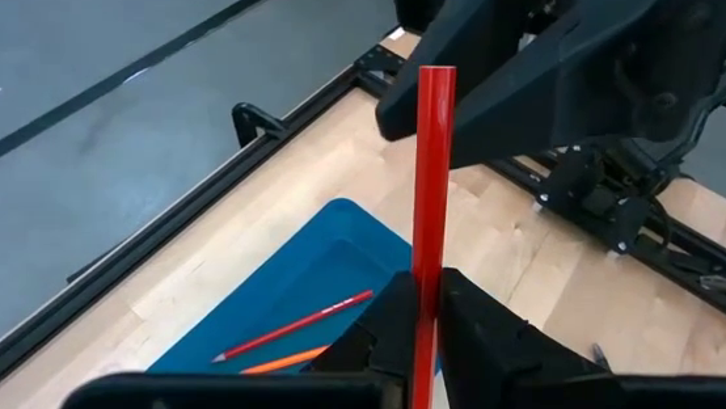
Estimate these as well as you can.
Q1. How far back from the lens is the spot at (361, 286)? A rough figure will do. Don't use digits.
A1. eighteen inches

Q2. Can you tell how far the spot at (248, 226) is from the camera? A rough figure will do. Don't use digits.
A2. twenty inches

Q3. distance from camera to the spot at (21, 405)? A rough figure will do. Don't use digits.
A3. fifteen inches

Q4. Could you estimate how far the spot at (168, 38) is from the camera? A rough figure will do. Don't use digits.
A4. seventy-five inches

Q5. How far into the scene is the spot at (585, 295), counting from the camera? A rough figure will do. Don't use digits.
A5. nineteen inches

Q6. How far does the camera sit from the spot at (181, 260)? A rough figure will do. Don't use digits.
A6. eighteen inches

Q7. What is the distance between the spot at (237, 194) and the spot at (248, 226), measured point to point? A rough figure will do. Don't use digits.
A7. two inches

